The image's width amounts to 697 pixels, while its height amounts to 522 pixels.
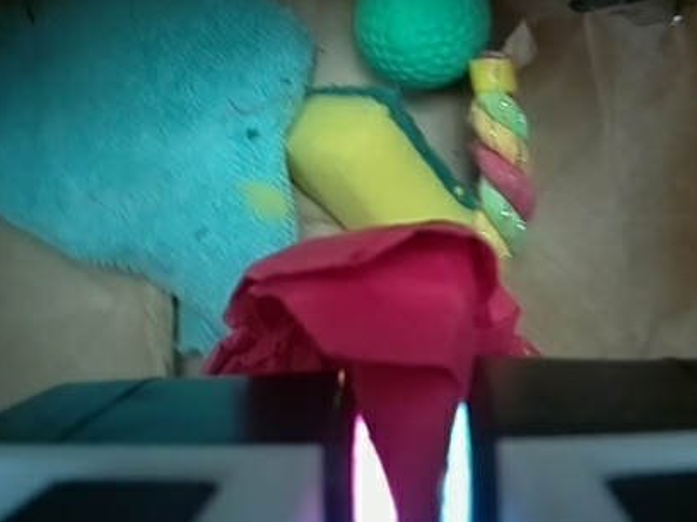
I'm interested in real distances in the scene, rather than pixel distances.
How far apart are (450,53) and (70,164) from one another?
106 mm

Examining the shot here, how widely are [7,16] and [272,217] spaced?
8.7 centimetres

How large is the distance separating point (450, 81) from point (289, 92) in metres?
0.05

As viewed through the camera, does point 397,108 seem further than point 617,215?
No

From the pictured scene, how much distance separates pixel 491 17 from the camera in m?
0.15

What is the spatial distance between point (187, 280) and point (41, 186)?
4.5cm

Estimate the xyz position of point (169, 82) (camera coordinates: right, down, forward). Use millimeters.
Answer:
(-49, -48, 152)

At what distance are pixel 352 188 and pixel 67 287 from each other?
0.292ft

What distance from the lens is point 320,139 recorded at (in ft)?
0.49

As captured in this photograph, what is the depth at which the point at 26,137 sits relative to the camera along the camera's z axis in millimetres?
148

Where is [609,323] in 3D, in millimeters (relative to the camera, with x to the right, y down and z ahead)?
(91, 22, 193)

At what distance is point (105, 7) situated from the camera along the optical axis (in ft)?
0.47

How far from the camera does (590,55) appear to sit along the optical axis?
0.18m

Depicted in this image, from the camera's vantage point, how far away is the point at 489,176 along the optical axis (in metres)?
0.16

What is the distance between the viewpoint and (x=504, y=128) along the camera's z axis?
0.502 feet

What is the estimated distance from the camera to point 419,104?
0.18 m

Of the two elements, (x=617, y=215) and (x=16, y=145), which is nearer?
(x=16, y=145)

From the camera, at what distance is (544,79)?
180 mm

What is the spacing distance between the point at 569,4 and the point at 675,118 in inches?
2.05

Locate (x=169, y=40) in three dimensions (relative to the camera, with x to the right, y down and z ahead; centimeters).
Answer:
(-4.9, -6.0, 15.0)
